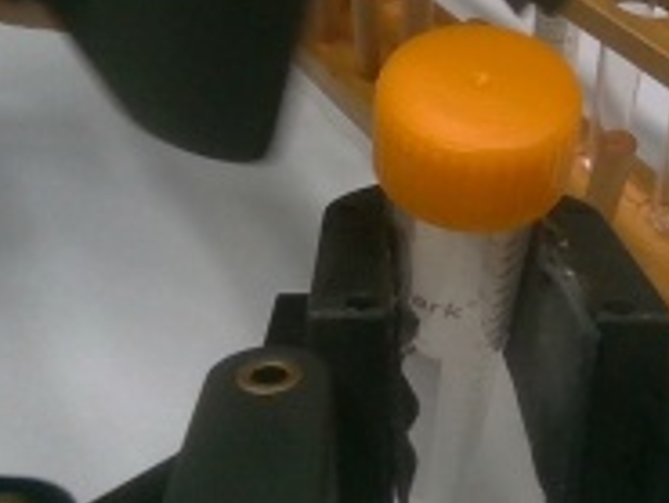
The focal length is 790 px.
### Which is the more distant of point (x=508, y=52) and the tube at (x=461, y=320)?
The tube at (x=461, y=320)

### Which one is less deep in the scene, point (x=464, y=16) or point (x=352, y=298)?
Point (x=352, y=298)

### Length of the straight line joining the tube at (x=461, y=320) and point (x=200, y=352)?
173 millimeters

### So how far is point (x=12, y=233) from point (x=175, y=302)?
70 millimeters

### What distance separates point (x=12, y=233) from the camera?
285 millimeters

